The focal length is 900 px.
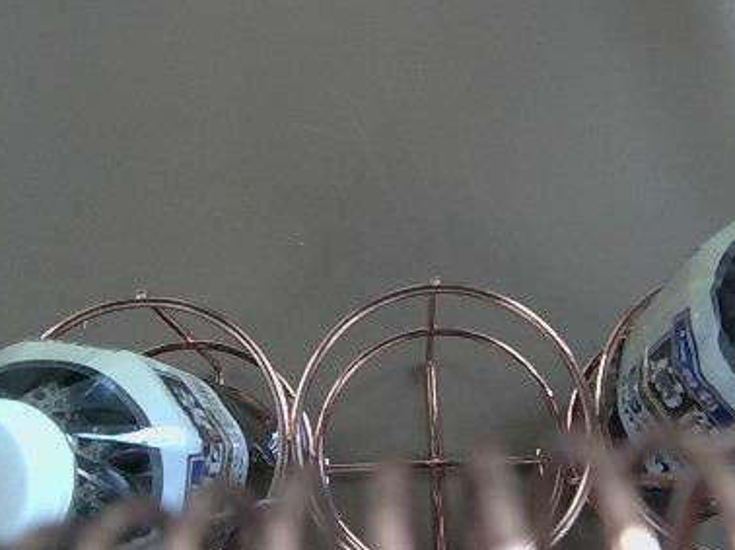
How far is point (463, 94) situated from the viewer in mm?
416

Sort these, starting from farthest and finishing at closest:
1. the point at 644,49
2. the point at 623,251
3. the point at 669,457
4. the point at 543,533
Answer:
the point at 644,49 → the point at 623,251 → the point at 543,533 → the point at 669,457

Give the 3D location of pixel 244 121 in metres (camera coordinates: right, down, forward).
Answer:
(-0.056, -0.071, 0.416)

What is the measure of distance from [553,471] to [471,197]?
12.3 centimetres

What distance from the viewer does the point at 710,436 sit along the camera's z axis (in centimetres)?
21.3

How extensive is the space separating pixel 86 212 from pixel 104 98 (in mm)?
57

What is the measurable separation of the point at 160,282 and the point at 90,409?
20.9 cm

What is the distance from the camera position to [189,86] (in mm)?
423

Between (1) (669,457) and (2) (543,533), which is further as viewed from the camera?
(2) (543,533)

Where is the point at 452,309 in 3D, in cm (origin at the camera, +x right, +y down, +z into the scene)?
(3.6, 1.5, 38.6)

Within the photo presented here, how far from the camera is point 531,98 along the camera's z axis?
16.29 inches

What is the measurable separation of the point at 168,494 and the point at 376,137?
0.245 meters

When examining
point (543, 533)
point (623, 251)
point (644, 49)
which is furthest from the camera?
point (644, 49)

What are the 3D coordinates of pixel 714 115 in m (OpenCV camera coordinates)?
(0.159, -0.073, 0.407)

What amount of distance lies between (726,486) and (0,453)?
0.391 ft

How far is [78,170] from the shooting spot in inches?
16.24

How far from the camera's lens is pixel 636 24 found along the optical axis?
423 mm

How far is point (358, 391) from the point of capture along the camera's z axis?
378mm

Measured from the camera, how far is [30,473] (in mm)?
161

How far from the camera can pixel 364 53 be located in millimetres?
425

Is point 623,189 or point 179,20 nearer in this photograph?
point 623,189

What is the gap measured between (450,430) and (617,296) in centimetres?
9.2

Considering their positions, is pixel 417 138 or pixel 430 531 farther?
pixel 417 138
